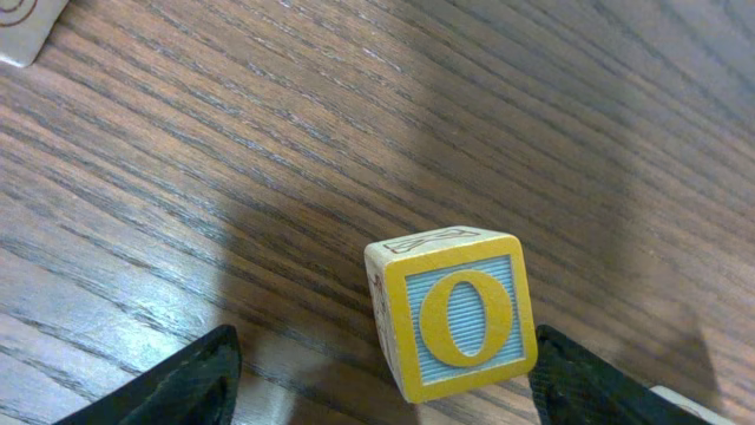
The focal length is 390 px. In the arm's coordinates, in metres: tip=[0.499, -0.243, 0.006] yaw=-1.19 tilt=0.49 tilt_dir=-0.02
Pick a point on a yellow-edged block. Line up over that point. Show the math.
Yellow-edged block: at (446, 273)
Going straight down, the gripper lands at: (376, 348)
Error right in the image ≈ 0.010 m
Error up in the image ≈ 0.022 m
Image right, in the arm's axes = (cos(yaw), sin(yaw)) = (cos(-1.19), sin(-1.19)) = (0.372, -0.928)
Image up, in the arm's axes = (-sin(yaw), cos(yaw)) = (0.928, 0.372)
Move = error right × image right + error up × image up = 0.010 × (0.372, -0.928) + 0.022 × (0.928, 0.372) = (0.024, -0.001) m
Target = tip + move = (0.499, -0.243) + (0.024, -0.001) = (0.523, -0.244) m
Length of the move = √(0.024² + (-0.001)²) = 0.024 m
Lined up to begin with (within 0.02 m)? 0.024 ≥ 0.02, so no
